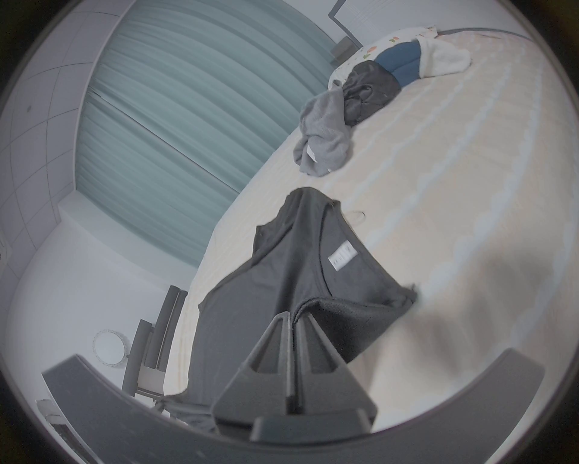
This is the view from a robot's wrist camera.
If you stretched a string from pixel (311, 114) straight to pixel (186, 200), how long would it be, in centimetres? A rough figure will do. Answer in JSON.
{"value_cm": 183}
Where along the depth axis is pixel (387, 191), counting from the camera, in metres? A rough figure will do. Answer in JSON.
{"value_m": 0.17}
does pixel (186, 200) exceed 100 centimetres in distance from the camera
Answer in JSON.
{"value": true}
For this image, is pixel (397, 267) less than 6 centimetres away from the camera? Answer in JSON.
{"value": false}
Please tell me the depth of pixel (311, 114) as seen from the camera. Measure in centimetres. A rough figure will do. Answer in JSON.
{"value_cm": 29}
